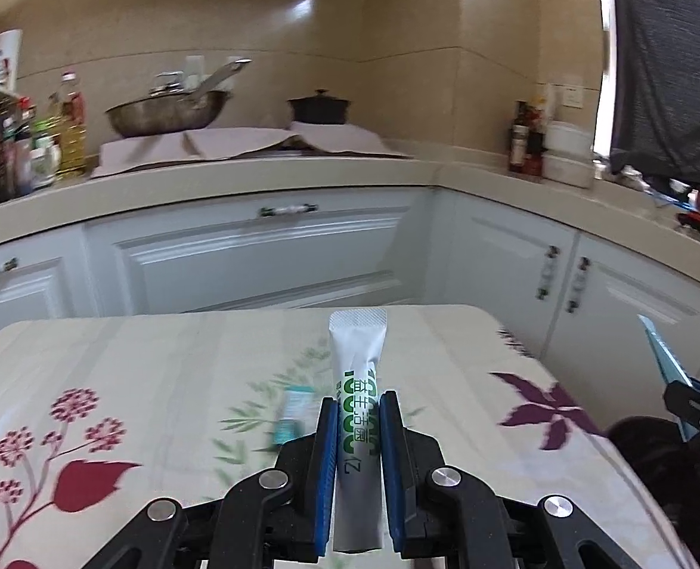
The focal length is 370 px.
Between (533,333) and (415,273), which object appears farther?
(415,273)

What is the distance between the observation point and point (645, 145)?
0.857m

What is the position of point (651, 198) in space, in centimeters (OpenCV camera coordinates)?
(92.2, -29.4, 82.3)

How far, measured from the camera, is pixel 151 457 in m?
0.238

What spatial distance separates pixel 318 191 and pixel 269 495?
716 mm

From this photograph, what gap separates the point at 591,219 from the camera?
57.0 centimetres

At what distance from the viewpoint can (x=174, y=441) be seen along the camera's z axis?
25.8 centimetres

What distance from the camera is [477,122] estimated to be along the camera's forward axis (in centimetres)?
100.1

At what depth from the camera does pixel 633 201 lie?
87.8 centimetres

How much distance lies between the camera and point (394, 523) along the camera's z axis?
6.6cm

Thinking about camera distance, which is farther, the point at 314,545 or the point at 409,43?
the point at 409,43

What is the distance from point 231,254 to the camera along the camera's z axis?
691mm

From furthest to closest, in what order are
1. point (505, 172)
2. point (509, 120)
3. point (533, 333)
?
1. point (509, 120)
2. point (505, 172)
3. point (533, 333)

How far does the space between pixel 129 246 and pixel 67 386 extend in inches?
13.33

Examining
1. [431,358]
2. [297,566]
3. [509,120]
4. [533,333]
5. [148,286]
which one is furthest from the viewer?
[509,120]

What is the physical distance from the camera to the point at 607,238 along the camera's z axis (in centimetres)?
55.2

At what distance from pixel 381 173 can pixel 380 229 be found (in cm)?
14.0

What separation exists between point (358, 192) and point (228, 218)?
0.295m

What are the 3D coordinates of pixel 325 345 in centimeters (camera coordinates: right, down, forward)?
(-2.7, 6.9, 40.9)

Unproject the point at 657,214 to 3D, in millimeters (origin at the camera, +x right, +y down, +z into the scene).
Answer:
(914, -237, 792)

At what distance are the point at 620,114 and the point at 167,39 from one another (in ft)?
4.986

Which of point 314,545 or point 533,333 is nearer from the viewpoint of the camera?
point 314,545

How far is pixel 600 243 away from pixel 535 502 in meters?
0.553
